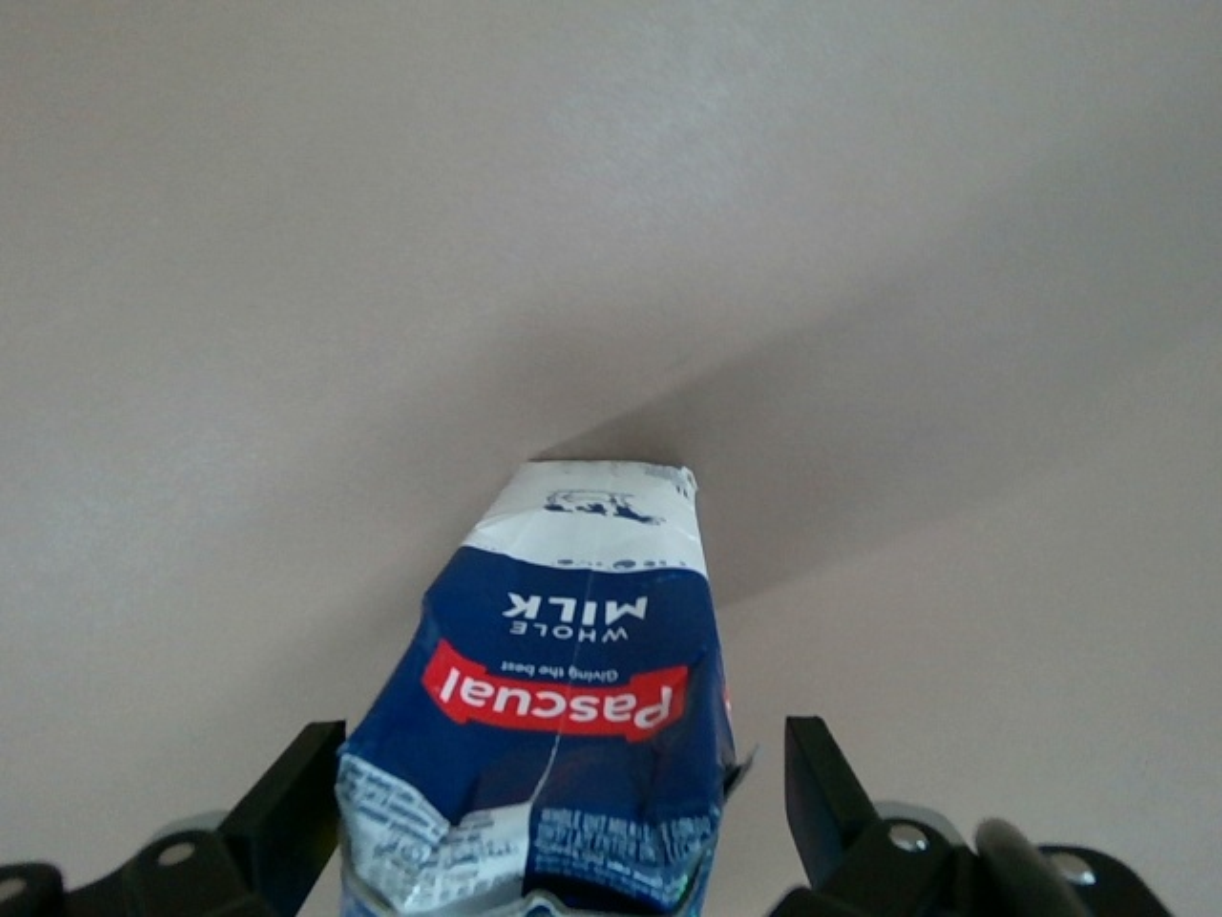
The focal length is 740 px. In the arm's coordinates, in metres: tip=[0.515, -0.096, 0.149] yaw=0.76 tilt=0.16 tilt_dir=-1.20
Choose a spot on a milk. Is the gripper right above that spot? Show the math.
Milk: pixel (564, 705)
Where the gripper would land: (608, 506)
Gap right in the image ≈ 0.002 m
Gap up in the image ≈ 0.016 m (measured parallel to the ground, though from here the point appears below the landing spot)
Image right, in the arm's axes = (cos(yaw), sin(yaw)) = (cos(0.76), sin(0.76)) = (0.725, 0.689)
Image up, in the arm's axes = (-sin(yaw), cos(yaw)) = (-0.689, 0.725)
Move = gap right × image right + gap up × image up = 0.002 × (0.725, 0.689) + 0.016 × (-0.689, 0.725) = (-0.010, 0.013) m
Goal = tip + move = (0.515, -0.096) + (-0.010, 0.013) = (0.505, -0.083) m
Distance to move = √((-0.010)² + 0.013²) = 0.016 m
Lined up (within 0.02 m)? 0.016 < 0.02, so yes
